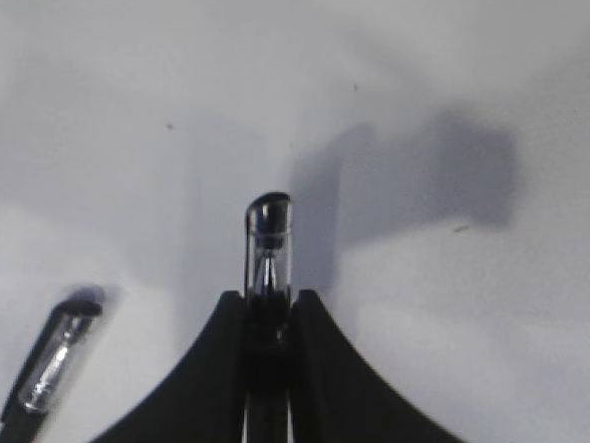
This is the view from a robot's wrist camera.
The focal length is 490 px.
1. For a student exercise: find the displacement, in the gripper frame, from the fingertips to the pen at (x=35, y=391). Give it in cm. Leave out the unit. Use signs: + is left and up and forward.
[6.7, -3.7, 1.1]
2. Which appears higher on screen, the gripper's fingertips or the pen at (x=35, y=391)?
the gripper's fingertips
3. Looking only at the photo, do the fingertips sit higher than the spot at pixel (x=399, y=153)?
no
